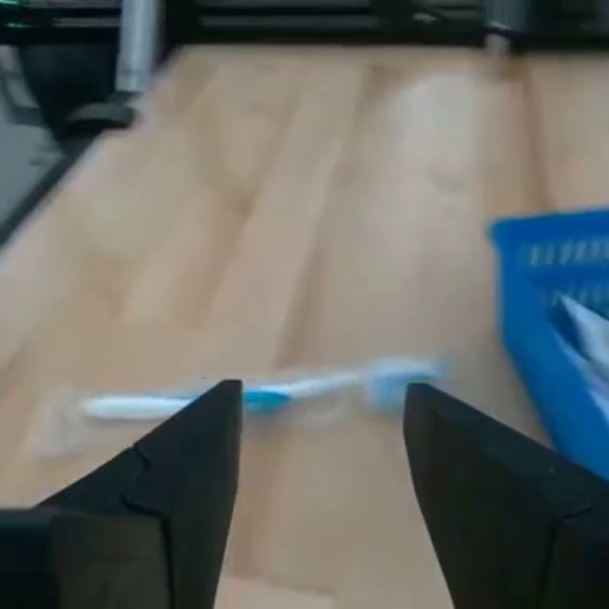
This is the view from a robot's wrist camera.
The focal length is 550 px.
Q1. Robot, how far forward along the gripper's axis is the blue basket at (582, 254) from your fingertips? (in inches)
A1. 5.7 inches along the approach axis.

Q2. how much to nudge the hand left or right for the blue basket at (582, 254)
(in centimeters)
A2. About 12.5 centimeters right, I think.

